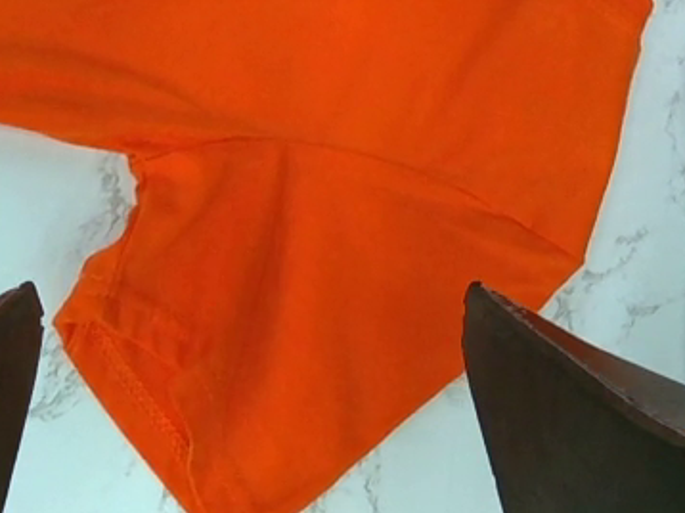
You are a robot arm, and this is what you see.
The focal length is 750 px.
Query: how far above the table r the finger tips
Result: Approximately 16.4 centimetres
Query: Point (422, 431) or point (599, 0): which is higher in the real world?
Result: Point (599, 0)
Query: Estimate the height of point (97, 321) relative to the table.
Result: Approximately 2.2 centimetres
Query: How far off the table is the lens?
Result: Approximately 31.3 centimetres
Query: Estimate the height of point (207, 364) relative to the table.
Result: Approximately 2.1 centimetres
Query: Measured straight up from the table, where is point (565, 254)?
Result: Approximately 1.6 centimetres
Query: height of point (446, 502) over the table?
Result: Approximately 0.0 centimetres
